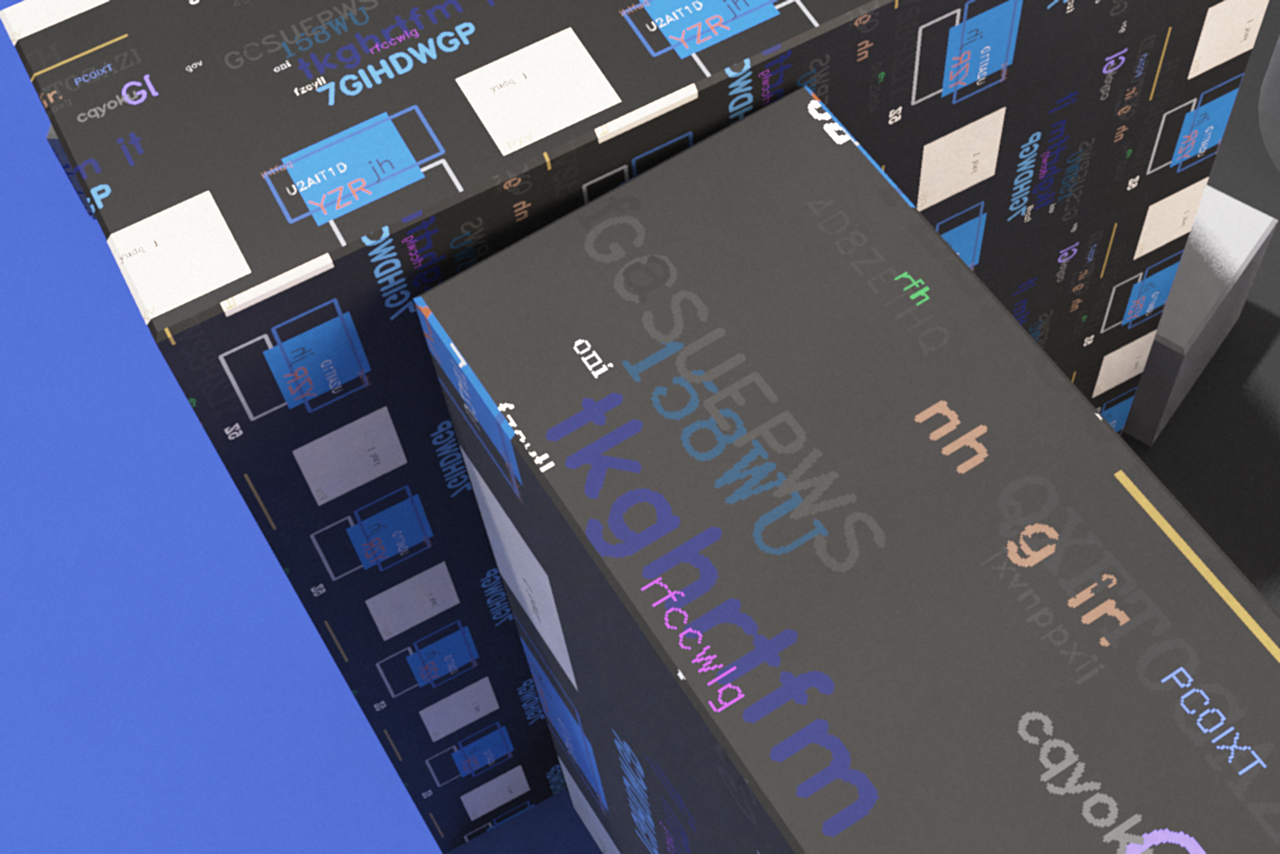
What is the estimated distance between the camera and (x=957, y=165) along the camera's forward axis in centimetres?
27.5

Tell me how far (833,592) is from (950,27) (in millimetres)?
86

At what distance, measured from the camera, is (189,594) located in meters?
0.44

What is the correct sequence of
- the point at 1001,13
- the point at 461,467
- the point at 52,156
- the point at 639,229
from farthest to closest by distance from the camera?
the point at 52,156 → the point at 461,467 → the point at 1001,13 → the point at 639,229

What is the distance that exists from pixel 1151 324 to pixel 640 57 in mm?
167

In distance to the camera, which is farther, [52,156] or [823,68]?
[52,156]

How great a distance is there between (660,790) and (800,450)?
70 mm

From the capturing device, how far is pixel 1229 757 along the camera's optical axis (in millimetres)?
190

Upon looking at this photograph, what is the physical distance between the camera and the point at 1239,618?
7.78 inches

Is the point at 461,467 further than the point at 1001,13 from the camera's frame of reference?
Yes

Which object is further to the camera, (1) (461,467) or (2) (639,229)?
(1) (461,467)

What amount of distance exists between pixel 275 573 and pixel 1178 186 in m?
0.23

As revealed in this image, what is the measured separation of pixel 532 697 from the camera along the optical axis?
0.36 metres

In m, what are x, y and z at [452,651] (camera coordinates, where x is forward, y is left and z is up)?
(0.322, 0.033, -0.040)

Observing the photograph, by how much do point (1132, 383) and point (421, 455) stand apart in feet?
0.59

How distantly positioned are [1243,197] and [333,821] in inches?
10.91

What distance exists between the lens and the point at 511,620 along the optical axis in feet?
1.06

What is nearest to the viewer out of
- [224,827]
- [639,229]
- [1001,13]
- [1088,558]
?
[1088,558]

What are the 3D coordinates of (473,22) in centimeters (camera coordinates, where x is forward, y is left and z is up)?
(23.6, 2.2, 5.2)

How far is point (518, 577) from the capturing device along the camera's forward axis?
0.28m

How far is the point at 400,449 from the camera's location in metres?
0.26

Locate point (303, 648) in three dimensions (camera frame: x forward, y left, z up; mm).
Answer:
(429, 79, -52)

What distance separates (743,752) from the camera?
0.19 meters
